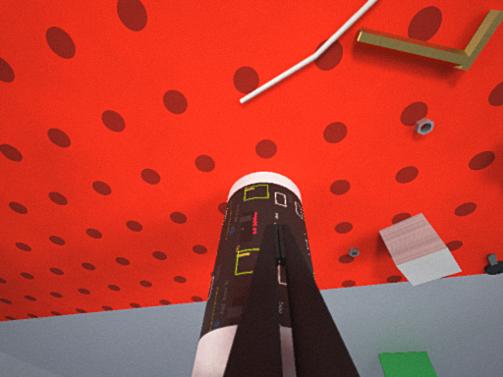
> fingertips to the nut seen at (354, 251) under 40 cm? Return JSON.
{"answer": true}
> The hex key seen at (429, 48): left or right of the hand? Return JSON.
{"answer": "right"}
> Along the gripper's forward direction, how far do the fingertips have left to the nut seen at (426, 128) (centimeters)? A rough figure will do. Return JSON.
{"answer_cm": 8}
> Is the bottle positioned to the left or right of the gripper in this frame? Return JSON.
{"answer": "left"}
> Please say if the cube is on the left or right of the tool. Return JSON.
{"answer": "right"}
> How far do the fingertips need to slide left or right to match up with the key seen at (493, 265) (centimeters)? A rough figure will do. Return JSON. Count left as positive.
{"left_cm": -25}
